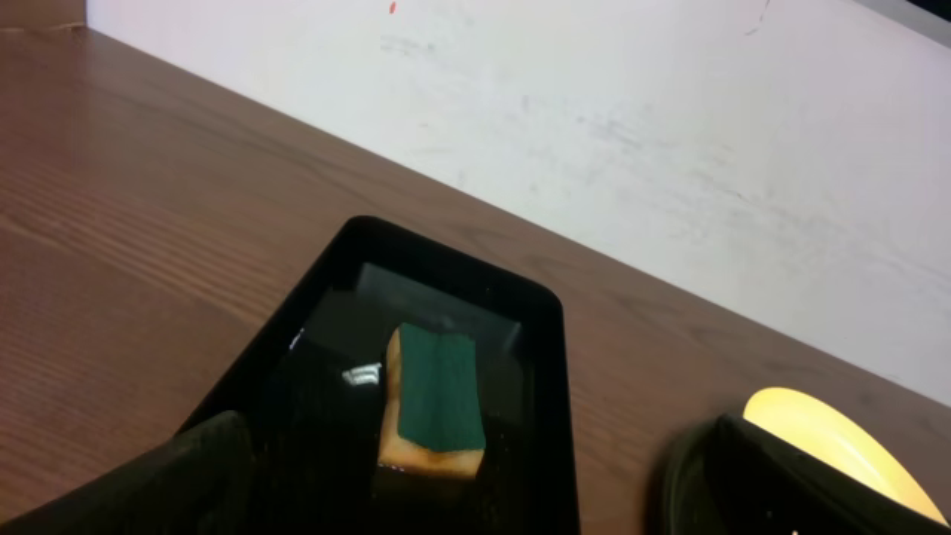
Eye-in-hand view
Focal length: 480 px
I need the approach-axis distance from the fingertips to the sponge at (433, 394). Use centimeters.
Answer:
14.8
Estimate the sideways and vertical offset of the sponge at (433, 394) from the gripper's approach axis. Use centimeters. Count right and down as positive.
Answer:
(-2.6, 11.6)
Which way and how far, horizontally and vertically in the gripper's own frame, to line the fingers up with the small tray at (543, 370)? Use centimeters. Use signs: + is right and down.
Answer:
(4.9, 15.9)
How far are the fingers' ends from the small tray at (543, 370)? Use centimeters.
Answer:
28.0
